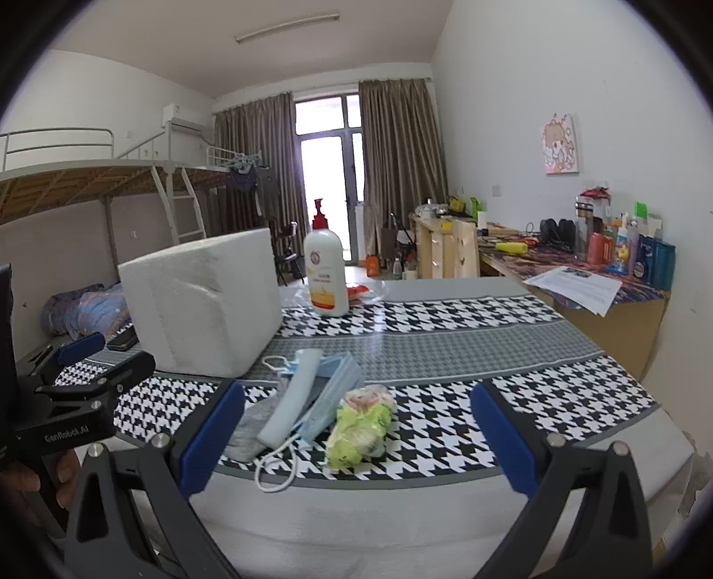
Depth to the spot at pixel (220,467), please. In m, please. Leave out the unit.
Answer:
0.175
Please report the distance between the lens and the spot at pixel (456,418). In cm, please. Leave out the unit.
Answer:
21.7
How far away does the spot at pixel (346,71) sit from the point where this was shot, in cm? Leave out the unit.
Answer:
281.9
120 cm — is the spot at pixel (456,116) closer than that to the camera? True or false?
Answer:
false
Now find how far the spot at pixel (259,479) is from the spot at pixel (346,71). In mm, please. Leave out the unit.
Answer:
4325
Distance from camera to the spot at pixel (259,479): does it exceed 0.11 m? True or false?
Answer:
true
